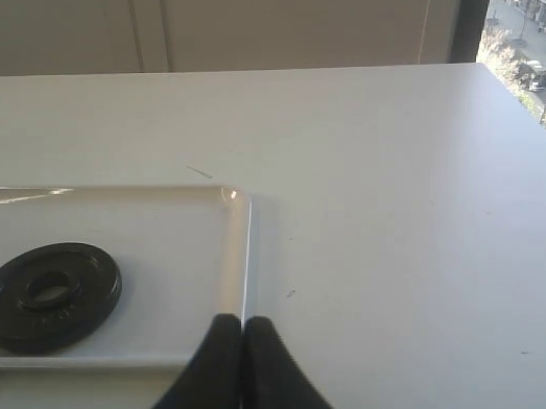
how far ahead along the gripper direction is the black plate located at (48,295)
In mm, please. 223 mm
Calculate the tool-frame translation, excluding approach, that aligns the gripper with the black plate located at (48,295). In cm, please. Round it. 13 cm to the left, 11 cm down
